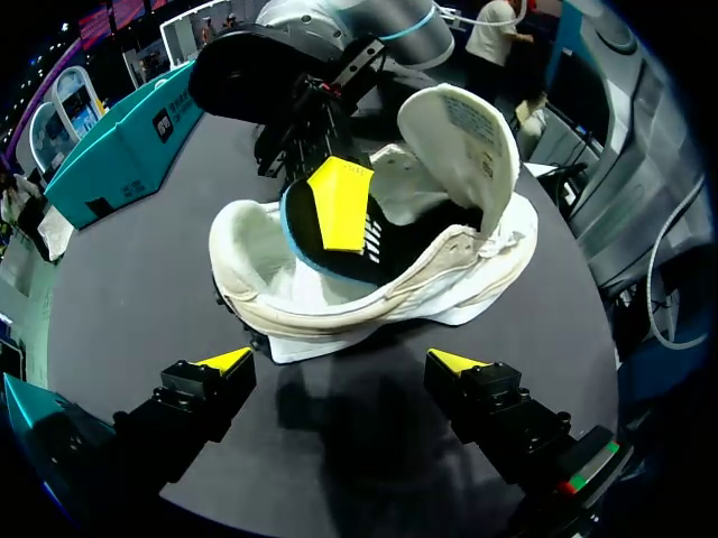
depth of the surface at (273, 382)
Relative to the camera, the surface at (273, 382) sits at a depth of 167 millimetres.
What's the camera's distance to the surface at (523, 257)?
The distance from the camera to the surface at (523, 257) comes out to 161 millimetres.
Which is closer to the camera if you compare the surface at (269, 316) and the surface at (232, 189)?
Weighing the surface at (269, 316) against the surface at (232, 189) for camera distance, the nearer is the surface at (269, 316).
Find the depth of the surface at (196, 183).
Seen from the camera, the surface at (196, 183) lies at a depth of 272 millimetres.
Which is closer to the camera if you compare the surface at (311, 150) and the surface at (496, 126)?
Depth-wise, of the surface at (311, 150) and the surface at (496, 126), the nearer is the surface at (496, 126).
